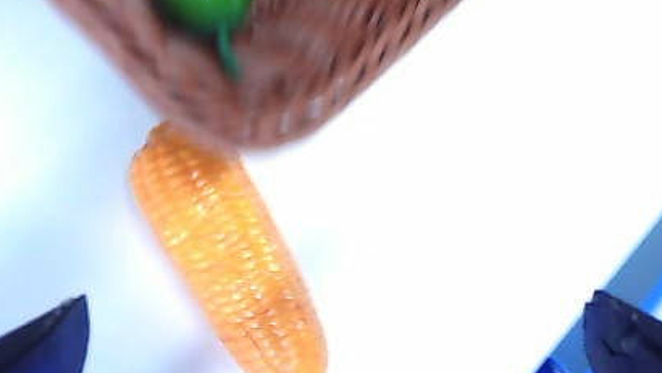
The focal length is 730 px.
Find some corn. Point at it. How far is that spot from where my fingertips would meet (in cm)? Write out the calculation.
Where the fingertips would meet: at (339, 318), depth ≈ 13.3 cm
Corn: at (196, 194), depth ≈ 27.4 cm
Ahead = object depth - fingertip depth = 27.4 - 13.3 = 14.1 cm
Right of the fingertips ≈ -5.4 cm
Down from the fingertips ≈ -1.8 cm
Distance = sqrt(ahead^2 + right^2 + down^2) = sqrt(14.1^2 + (-5.4)^2 + (-1.8)^2) = 15.2 cm
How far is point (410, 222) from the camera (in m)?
0.345
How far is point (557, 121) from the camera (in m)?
0.378
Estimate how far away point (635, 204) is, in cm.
37.8
